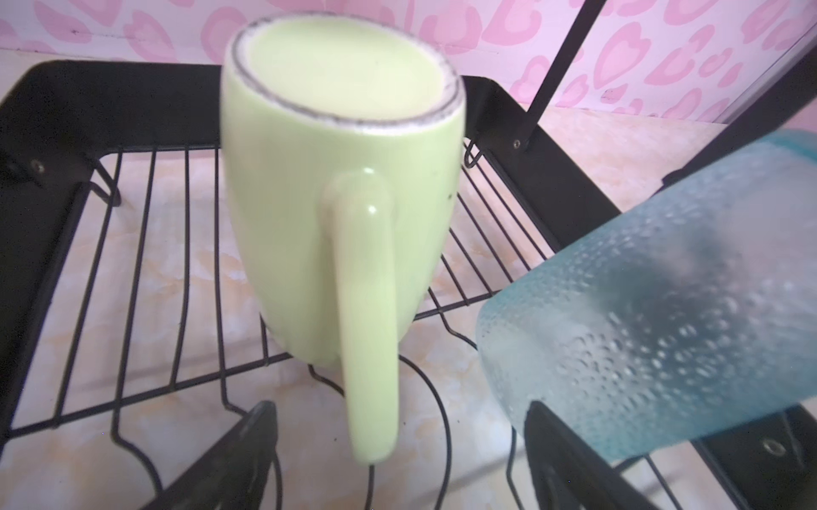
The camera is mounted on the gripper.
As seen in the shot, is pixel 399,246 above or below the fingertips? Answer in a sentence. In the shot, pixel 399,246 is above the fingertips.
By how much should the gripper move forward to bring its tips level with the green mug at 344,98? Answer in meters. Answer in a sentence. Projected onto the approach axis, the distance from the fingertips to the green mug at 344,98 comes to 0.008m.
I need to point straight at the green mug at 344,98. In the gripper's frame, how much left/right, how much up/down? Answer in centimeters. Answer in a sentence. The in-plane displacement from the gripper axis to the green mug at 344,98 amounts to 1.1cm left and 8.8cm up.
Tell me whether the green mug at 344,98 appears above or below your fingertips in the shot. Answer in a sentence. The green mug at 344,98 appears above the fingertips in the shot.
